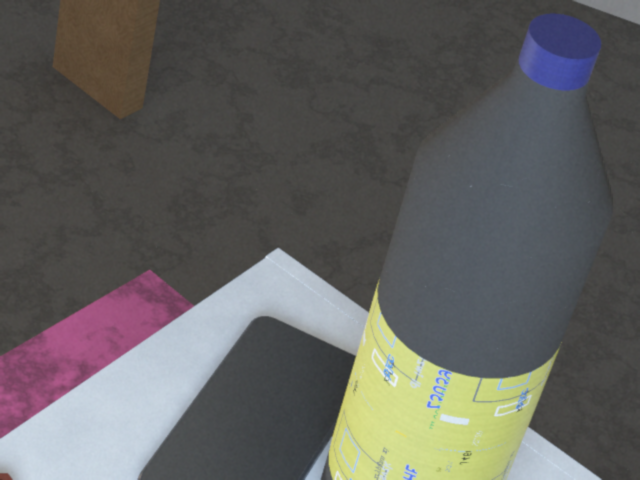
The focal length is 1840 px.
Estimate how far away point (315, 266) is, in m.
2.914
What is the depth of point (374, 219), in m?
3.025
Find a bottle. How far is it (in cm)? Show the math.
Location: (481, 274)
Edges: (393, 232), (582, 288)
Size in the image = √((582 - 393)² + (288 - 232)²) = 197 px
True size ≈ 8.6 cm
Distance from the camera = focal length · true size / size in the image = 1840 · 8.6 / 197 = 80.3 cm
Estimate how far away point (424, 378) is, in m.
0.819
